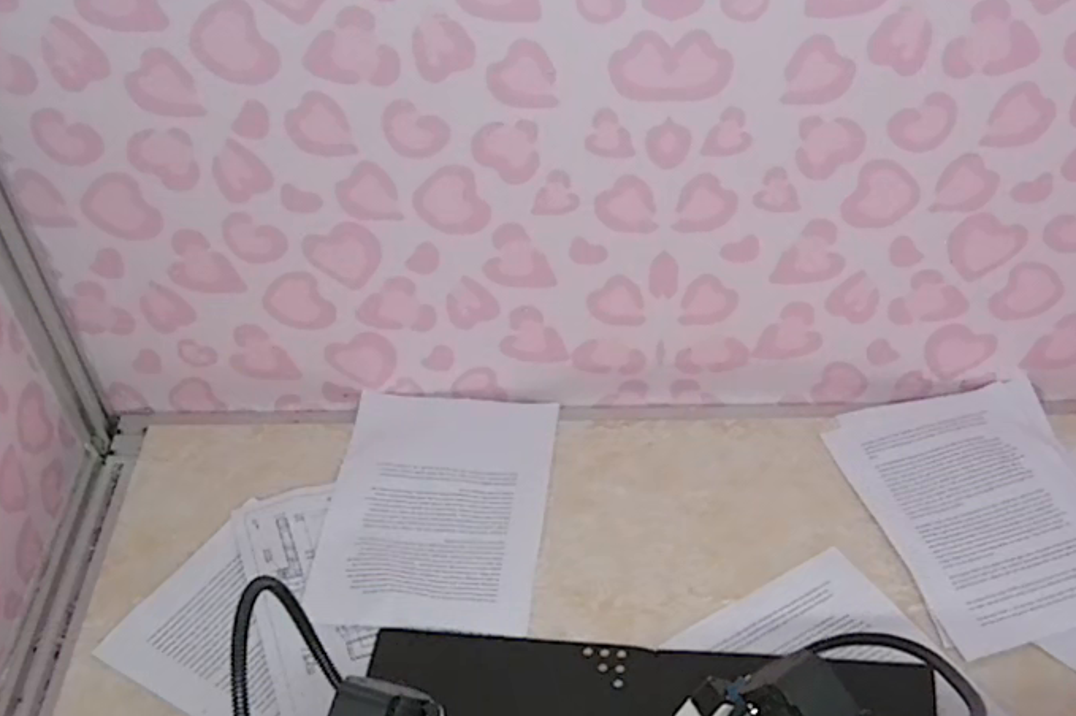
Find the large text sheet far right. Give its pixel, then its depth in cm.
(988, 507), 115.3 cm
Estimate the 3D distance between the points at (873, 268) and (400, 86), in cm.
46.8
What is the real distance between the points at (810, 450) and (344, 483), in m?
0.470
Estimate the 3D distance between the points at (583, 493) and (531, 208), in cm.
27.7
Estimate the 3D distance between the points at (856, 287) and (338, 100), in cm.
51.0
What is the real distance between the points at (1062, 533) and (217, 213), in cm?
84.4
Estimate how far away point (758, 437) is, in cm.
121.9
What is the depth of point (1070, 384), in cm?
124.3
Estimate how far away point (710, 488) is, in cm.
117.8
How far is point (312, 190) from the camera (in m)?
1.071
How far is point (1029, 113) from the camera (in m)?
1.019
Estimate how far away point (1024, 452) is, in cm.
119.6
